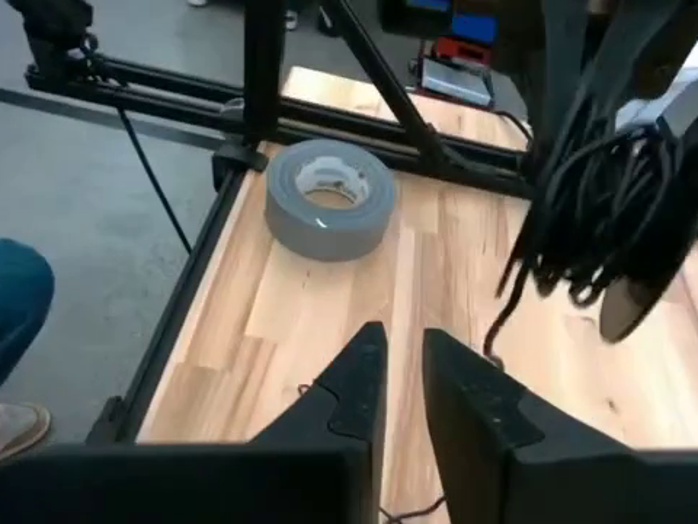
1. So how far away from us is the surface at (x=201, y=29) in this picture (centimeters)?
The surface at (x=201, y=29) sits about 214.6 cm away.
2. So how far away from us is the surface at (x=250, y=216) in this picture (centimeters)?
The surface at (x=250, y=216) sits about 50.5 cm away.
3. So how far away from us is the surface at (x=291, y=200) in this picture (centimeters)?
The surface at (x=291, y=200) sits about 46.1 cm away.
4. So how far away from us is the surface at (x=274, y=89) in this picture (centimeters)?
The surface at (x=274, y=89) sits about 53.3 cm away.
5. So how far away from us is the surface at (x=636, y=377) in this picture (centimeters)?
The surface at (x=636, y=377) sits about 45.7 cm away.
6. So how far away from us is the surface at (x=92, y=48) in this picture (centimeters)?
The surface at (x=92, y=48) sits about 57.5 cm away.
